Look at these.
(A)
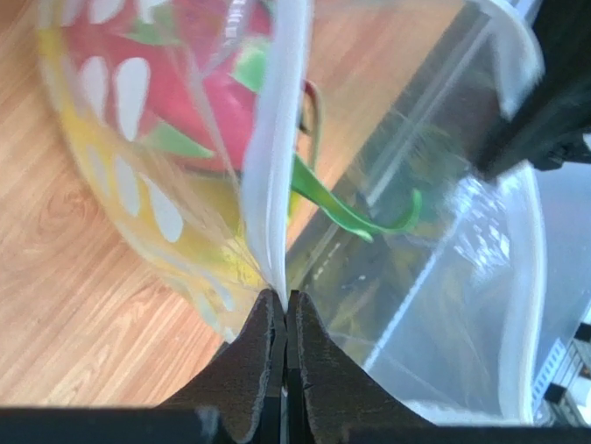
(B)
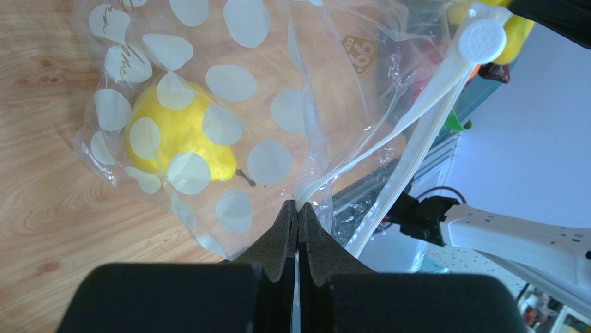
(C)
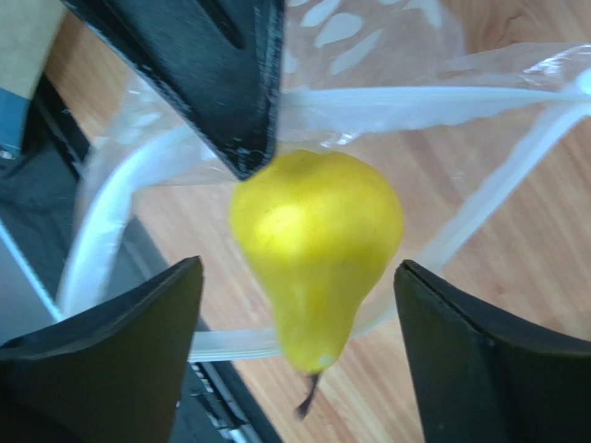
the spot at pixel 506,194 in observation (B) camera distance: 740 mm
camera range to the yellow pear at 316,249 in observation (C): 149 mm
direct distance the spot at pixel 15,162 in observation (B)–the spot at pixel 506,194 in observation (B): 896 mm
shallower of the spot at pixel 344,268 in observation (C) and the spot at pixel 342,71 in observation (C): The spot at pixel 344,268 in observation (C)
